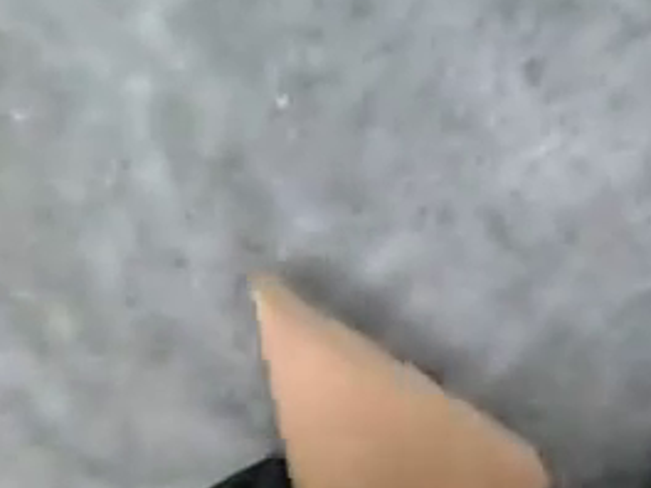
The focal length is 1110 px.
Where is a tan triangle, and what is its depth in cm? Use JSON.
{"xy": [410, 481], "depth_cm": 11.5}
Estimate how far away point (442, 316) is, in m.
0.11
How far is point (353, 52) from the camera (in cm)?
9.8
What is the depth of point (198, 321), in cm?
10.9
